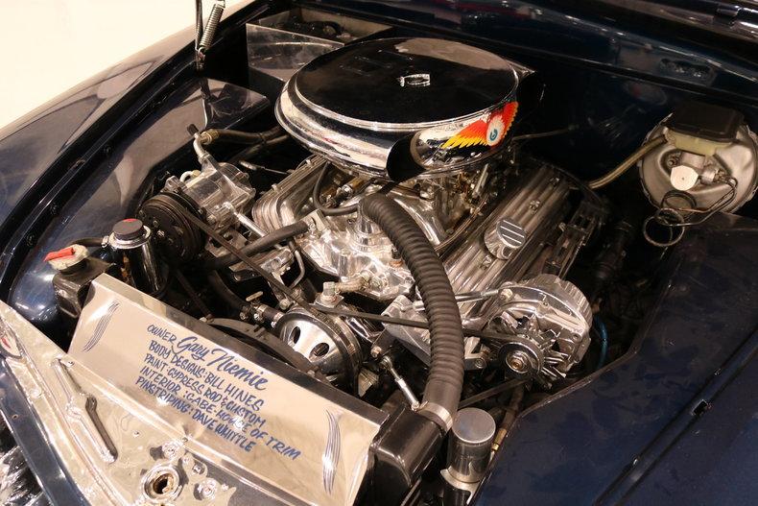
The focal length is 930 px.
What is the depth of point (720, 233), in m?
1.364
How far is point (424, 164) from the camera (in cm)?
127.5
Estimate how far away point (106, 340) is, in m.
1.236
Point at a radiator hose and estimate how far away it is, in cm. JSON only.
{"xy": [433, 304], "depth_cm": 115.8}
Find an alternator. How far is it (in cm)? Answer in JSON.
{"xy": [542, 327], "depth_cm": 124.1}
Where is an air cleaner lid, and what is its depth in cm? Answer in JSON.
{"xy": [403, 106], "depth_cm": 128.2}
